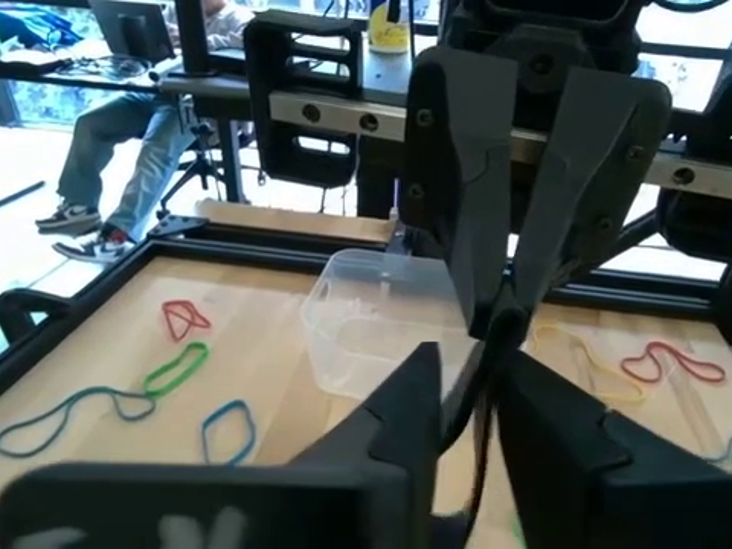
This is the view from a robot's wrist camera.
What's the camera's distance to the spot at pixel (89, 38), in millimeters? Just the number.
2382
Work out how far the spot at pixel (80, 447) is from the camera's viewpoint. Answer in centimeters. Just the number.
41.1
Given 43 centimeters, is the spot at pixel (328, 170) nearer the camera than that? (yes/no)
yes
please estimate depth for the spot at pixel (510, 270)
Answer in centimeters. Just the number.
10.6
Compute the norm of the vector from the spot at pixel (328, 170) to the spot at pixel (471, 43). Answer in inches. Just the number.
2.6
